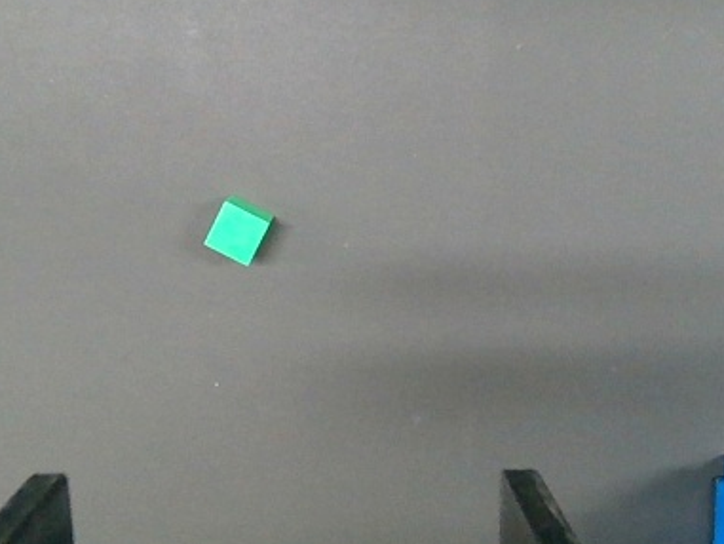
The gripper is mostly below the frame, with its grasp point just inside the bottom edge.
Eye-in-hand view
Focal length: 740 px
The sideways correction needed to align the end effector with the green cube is 61 millimeters left.
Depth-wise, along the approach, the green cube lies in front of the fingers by 384 millimeters.
